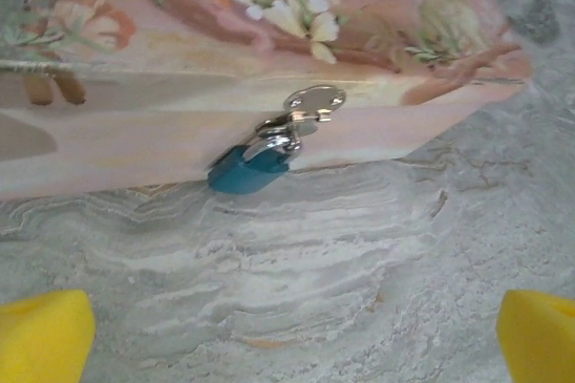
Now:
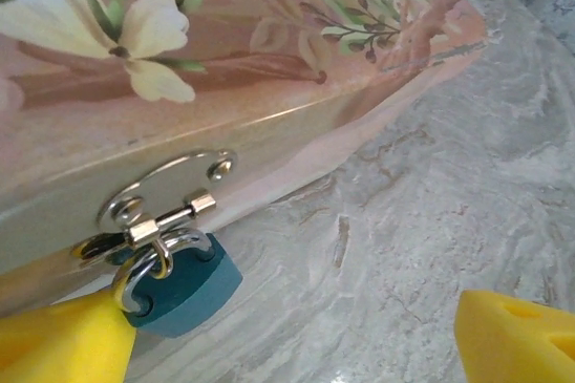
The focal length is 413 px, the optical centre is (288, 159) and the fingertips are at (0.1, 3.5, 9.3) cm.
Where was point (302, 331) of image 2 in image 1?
[399, 238]
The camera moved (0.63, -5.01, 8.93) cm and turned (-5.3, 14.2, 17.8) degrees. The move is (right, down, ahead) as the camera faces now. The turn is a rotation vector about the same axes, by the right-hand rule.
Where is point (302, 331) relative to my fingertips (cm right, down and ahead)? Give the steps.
Same point in image 1: (399, 238)
Lens distortion: small
Corrected for the turn = (399, 238) rotated by (5.3, -14.2, -17.8) degrees = (307, 177)
Shift in y = 177 - 331 = -154 px
Pixels from centre = 177 - 159 = 18 px
Depth = (focal length * move down - pixels from centre * move ahead) / shift = (413 * (-5.01) - 18 * 8.93) / (-154) = (-2069.13 - 160.74) / (-154) = -2229.87 / (-154) = 14.5 cm
Right of the camera = (x - centre x) * depth / focal length = (302 - 288) * 14.5 / 413 = 0.5 cm
Down from the camera = (y - centre y) * depth / focal length = (331 - 159) * 14.5 / 413 = 6.0 cm
From the fingertips = (right, down, depth) - fingertips = (0.5, 6.0, 14.5) - (0.1, 3.5, 9.3) = (0.4, 2.5, 5.2) cm
Between the fingers? no
